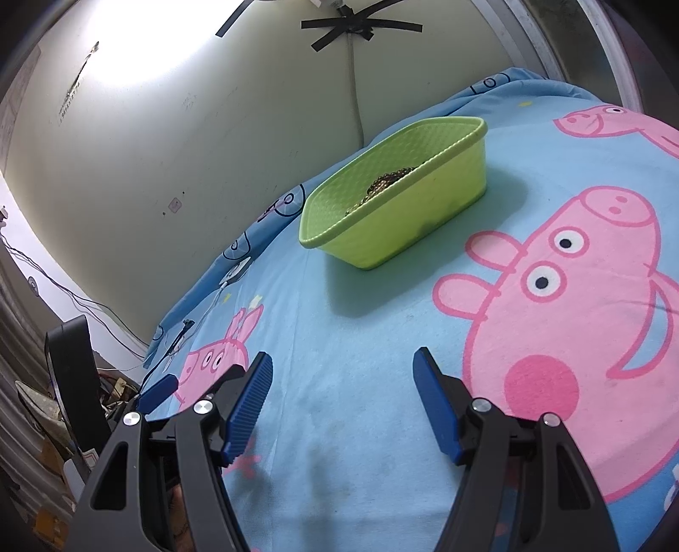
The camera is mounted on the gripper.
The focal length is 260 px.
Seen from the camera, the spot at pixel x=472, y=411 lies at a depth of 69 millimetres.
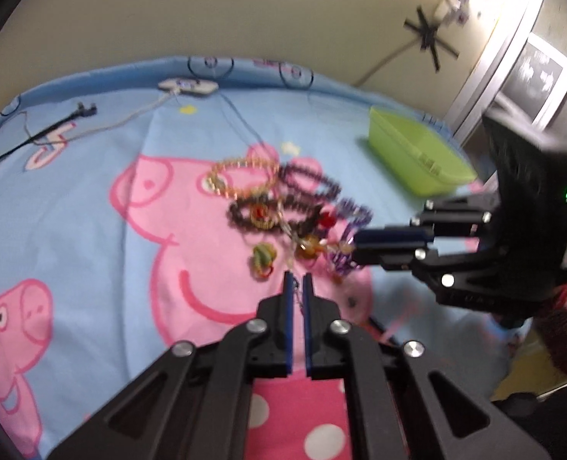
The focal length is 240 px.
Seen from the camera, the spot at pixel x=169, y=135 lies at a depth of 229 millimetres.
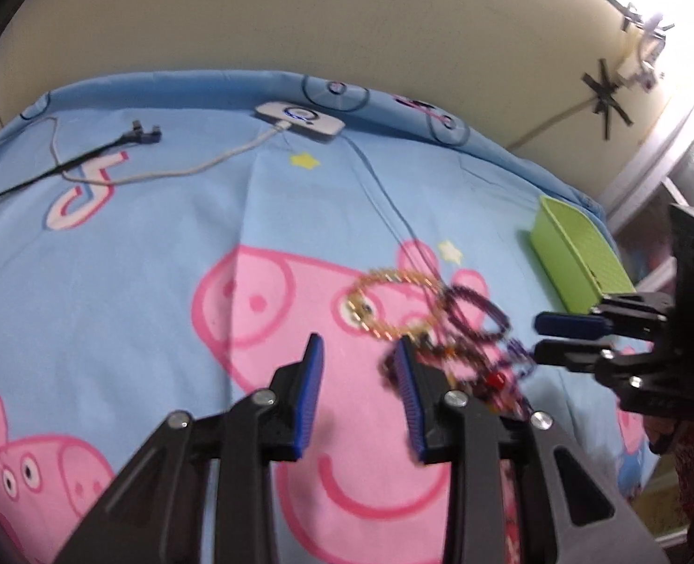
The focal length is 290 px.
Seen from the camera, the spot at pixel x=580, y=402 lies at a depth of 185 millimetres.
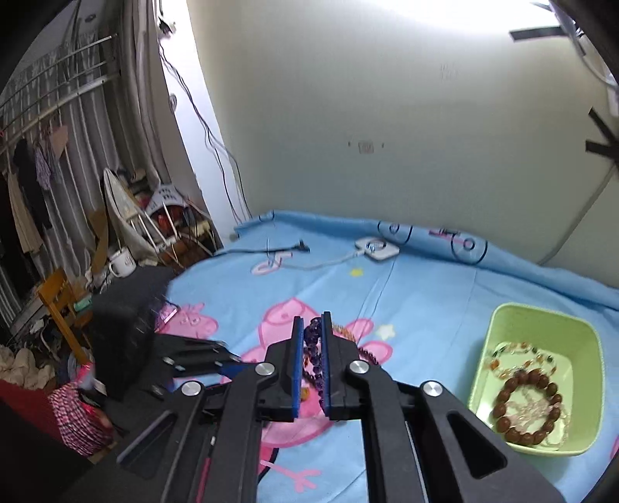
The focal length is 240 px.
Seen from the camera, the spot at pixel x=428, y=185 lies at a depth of 366 millimetres.
